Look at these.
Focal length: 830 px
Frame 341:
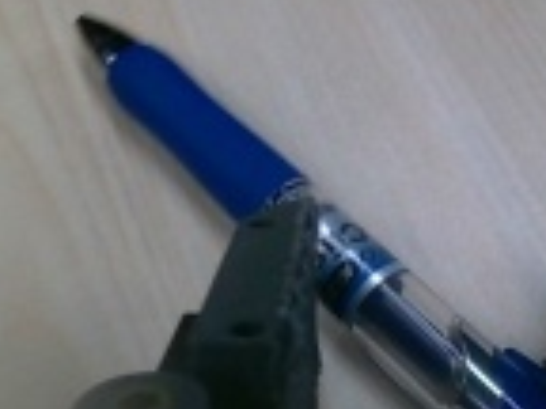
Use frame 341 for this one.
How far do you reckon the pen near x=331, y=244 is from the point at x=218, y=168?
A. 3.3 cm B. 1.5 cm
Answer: A. 3.3 cm
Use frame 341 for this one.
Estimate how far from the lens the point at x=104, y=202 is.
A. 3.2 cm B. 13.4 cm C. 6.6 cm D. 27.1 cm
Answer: B. 13.4 cm
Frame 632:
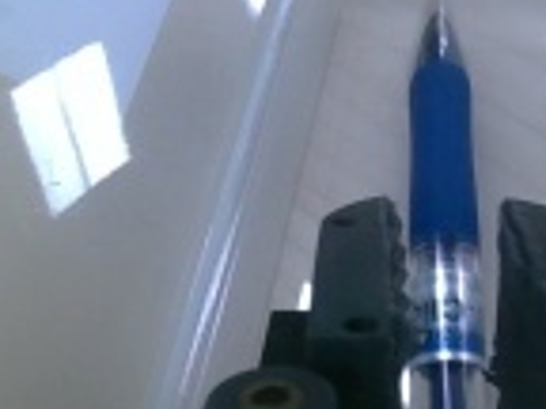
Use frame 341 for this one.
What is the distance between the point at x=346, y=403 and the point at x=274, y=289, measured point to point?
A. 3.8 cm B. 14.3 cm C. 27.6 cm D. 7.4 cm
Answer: A. 3.8 cm
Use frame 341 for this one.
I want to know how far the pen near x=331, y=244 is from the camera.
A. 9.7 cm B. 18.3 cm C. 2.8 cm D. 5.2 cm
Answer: A. 9.7 cm
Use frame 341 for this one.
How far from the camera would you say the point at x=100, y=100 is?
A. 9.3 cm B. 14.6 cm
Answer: B. 14.6 cm
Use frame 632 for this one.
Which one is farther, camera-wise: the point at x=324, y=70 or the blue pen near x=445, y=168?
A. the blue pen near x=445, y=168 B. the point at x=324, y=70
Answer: B. the point at x=324, y=70
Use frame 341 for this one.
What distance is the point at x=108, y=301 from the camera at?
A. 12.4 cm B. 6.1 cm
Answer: A. 12.4 cm
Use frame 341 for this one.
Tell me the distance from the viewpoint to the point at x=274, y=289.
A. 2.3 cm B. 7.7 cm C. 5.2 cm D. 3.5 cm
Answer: B. 7.7 cm
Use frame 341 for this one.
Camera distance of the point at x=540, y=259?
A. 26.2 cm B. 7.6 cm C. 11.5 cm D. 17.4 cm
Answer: C. 11.5 cm
